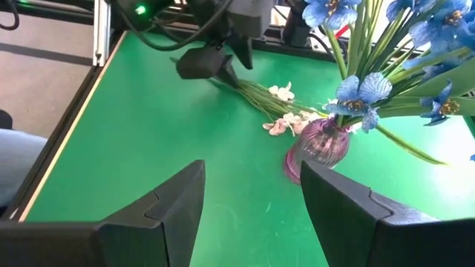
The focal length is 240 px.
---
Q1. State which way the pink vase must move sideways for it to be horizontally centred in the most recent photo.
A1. Left.

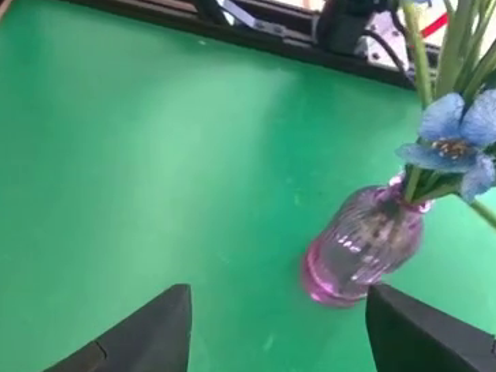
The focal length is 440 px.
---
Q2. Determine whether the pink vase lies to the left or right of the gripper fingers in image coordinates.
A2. Right.

